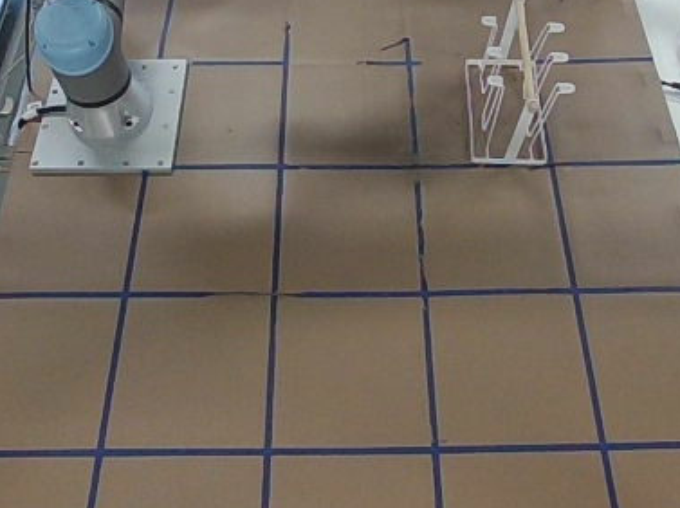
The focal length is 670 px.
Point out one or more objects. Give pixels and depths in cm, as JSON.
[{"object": "white wire cup rack", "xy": [504, 125], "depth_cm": 120.2}]
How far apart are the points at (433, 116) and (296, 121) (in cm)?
25.4
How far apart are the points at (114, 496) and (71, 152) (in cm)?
58.3
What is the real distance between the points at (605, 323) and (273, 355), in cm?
51.4
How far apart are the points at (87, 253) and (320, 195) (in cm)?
39.8
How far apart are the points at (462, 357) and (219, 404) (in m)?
0.370
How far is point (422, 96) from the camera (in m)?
1.257
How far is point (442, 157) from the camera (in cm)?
118.6
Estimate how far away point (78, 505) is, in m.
0.912
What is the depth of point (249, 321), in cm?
104.0
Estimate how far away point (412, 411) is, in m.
0.971
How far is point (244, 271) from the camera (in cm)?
108.4
